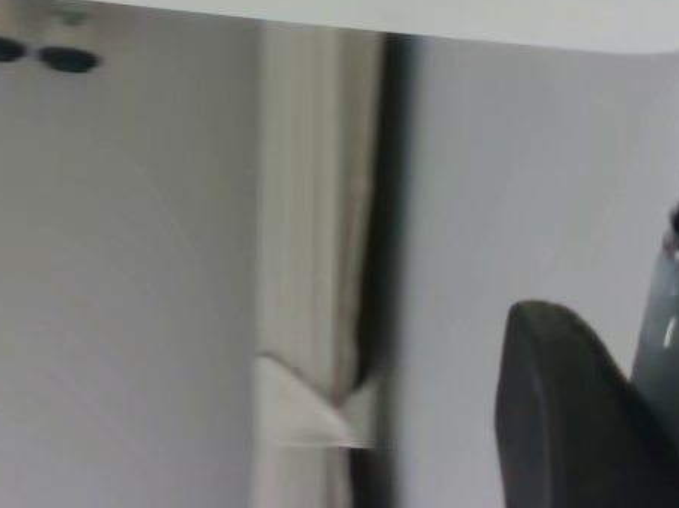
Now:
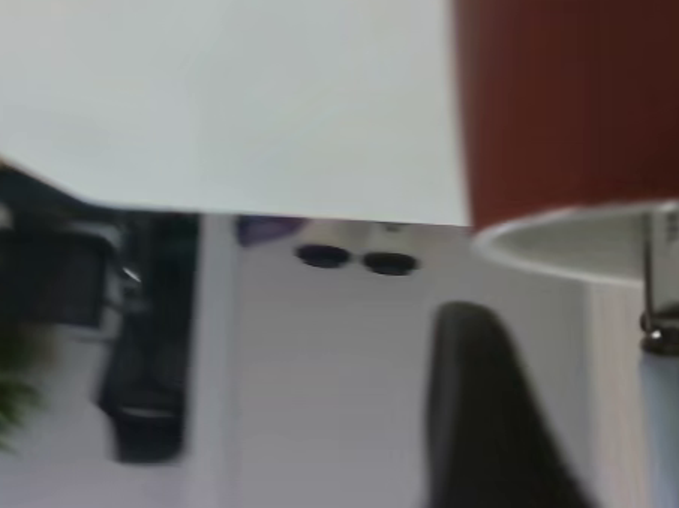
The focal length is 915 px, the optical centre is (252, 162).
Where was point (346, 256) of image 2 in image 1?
[21, 51]
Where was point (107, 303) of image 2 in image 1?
out of view
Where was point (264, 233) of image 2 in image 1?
out of view
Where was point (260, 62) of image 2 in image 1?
out of view
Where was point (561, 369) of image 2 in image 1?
[231, 168]
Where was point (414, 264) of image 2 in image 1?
[95, 61]
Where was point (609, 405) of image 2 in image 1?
[271, 200]
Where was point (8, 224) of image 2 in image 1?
out of view
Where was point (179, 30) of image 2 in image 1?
out of view
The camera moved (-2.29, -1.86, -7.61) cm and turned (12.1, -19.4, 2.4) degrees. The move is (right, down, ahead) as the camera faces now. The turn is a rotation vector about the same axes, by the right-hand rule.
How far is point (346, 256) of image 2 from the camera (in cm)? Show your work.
Match in image 1: (21, 51)
Lens distortion: small
Corrected for the turn = (21, 51) rotated by (-12.1, 19.4, -2.4) degrees = (337, 250)
Shift in x = 337 - 346 = -9 px, too small to triangulate
Depth ≈ 163.9 cm
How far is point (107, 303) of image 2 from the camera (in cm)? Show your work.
Match in image 1: out of view, so can't triangulate
Depth ≈ 414.1 cm
